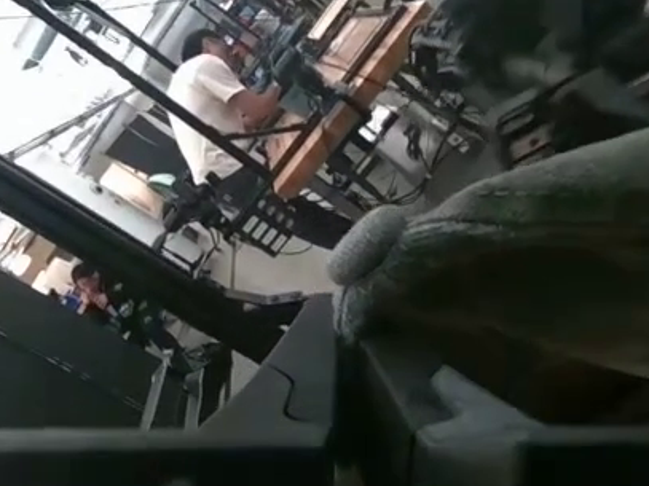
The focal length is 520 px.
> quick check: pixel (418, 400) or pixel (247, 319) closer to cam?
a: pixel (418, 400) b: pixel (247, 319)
a
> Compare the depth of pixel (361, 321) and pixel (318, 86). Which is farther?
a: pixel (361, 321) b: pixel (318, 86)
b
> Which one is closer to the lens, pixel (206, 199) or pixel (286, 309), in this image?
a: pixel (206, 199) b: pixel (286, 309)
b
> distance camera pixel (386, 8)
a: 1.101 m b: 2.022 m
b
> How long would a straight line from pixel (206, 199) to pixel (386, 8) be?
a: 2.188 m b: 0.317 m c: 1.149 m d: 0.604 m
c
